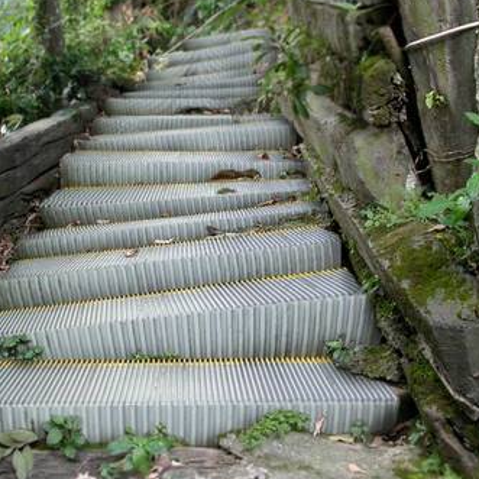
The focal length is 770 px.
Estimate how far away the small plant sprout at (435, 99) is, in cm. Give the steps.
Endpoints: (424, 101), (447, 101)
Physical size ≈ 9.8 cm
Size in pixels = 447 − 424 = 23 px
Distance from the camera = focal length × physical size ÷ size in pixels = 770 × 9.8 ÷ 23 = 328.1 cm
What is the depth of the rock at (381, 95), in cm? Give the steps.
Endpoints: (381, 55), (381, 127)
Physical size ≈ 35.0 cm
Size in pixels = 127 − 55 = 72 px
Distance from the camera = focal length × physical size ÷ size in pixels = 770 × 35.0 ÷ 72 = 374.3 cm
